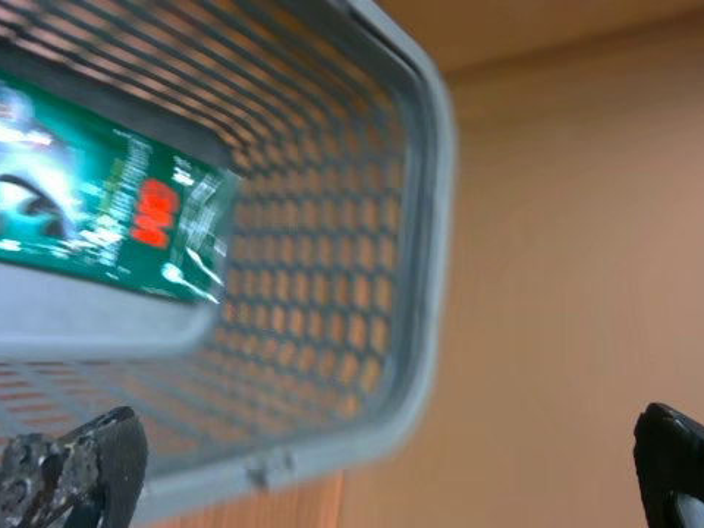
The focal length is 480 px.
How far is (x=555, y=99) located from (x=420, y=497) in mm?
583

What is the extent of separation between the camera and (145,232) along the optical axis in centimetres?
44.9

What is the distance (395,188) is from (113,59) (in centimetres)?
23.8

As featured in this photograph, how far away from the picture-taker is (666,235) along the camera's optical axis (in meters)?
0.522

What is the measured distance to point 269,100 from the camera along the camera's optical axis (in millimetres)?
419

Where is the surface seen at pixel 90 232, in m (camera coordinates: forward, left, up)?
(0.413, 0.216, 0.026)

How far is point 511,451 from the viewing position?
0.593m

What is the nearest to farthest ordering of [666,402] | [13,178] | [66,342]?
[13,178] → [66,342] → [666,402]

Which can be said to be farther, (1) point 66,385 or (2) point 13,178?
(2) point 13,178

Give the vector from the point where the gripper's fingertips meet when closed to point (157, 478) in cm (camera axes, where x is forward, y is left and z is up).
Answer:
(13.4, 9.8, -6.7)

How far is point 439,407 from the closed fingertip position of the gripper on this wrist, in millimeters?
611

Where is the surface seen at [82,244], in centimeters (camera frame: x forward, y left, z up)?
(40.8, 21.9, 1.6)

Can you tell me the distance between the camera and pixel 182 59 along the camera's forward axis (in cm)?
37.2

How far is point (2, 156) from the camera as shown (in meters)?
0.368

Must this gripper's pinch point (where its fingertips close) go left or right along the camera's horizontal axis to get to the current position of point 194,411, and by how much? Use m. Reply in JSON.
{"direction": "left", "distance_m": 0.113}

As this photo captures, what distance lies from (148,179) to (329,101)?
0.597ft

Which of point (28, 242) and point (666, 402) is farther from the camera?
point (666, 402)

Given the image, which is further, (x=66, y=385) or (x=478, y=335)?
(x=478, y=335)

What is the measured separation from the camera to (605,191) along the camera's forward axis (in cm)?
57.6

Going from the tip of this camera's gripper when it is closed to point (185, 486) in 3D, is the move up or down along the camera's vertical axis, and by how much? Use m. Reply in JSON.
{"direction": "down", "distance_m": 0.072}

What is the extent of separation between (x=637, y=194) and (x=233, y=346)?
497mm

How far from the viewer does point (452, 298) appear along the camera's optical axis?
2.260 ft

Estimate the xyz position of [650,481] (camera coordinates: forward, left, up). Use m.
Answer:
(0.082, -0.055, -0.040)

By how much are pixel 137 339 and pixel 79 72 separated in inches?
9.01

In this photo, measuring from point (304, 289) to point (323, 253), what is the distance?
0.040 meters

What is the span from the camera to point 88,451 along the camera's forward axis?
0.081 meters

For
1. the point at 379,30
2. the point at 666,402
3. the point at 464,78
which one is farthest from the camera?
the point at 464,78
